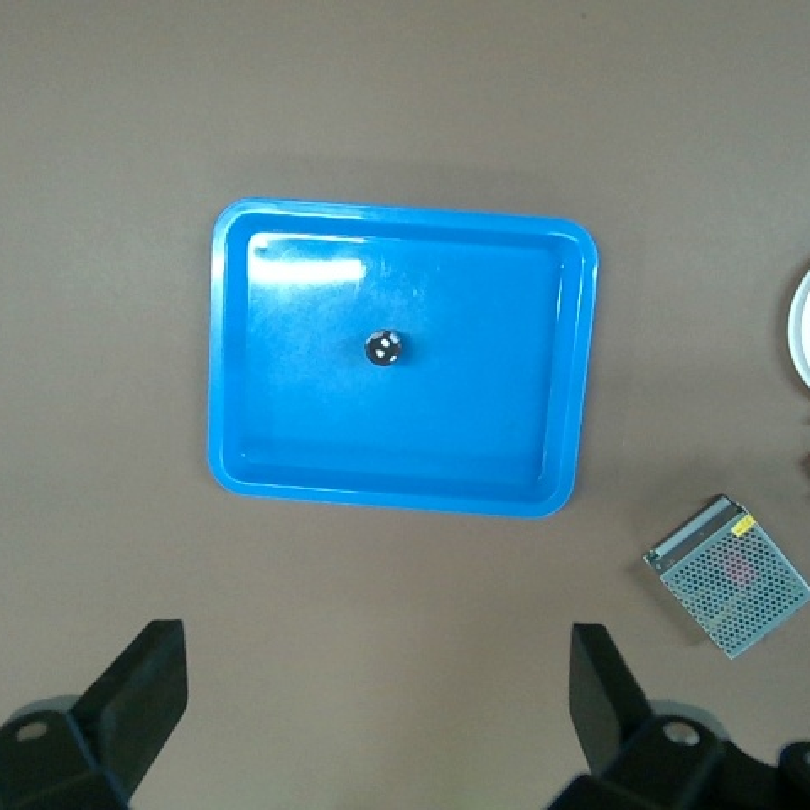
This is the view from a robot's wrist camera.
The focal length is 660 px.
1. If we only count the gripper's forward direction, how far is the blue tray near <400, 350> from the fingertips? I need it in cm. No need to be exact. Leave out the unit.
40
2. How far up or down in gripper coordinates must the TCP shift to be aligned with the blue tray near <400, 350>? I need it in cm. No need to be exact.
8 up
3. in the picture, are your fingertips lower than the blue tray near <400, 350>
yes
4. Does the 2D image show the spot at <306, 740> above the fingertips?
no
